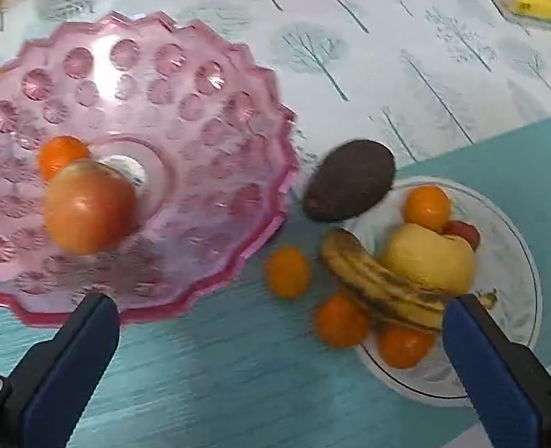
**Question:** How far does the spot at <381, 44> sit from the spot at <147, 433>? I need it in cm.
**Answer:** approx. 46.1 centimetres

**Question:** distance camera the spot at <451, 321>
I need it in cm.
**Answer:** approx. 11.0 centimetres

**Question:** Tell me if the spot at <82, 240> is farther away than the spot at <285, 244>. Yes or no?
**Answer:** no

